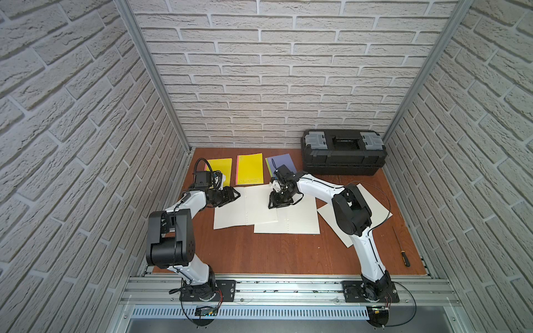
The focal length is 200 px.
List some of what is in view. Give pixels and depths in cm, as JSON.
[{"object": "white ventilation grille strip", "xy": [179, 312], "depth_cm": 71.3}, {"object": "aluminium base rail", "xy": [251, 291], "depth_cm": 77.2}, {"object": "black screwdriver", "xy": [404, 257], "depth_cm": 83.1}, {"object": "black plastic toolbox", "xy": [325, 152], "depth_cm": 98.7}]
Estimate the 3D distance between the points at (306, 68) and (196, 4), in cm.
48.1
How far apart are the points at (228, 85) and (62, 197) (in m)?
0.729
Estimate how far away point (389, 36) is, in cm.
79.7
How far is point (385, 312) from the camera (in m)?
0.720
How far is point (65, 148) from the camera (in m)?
0.522
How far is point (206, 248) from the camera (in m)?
0.860
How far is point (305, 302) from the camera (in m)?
0.746
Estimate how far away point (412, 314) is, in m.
0.715
